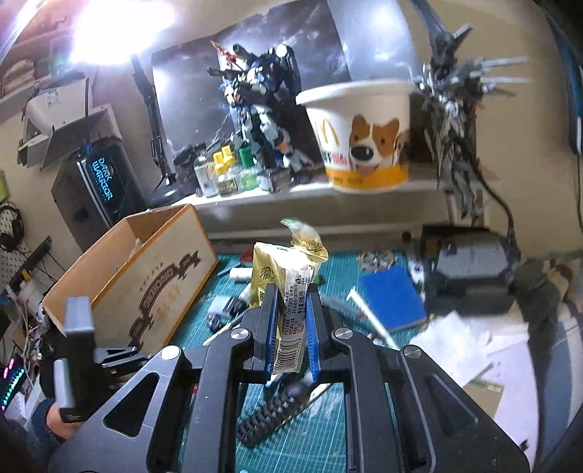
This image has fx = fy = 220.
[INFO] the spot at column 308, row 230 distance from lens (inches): 6.1
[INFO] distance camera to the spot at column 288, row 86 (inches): 12.3
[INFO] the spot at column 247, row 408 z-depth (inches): 8.2
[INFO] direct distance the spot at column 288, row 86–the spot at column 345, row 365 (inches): 15.0
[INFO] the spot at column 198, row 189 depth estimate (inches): 17.8
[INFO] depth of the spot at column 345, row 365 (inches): 2.5
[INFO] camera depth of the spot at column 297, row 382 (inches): 8.8
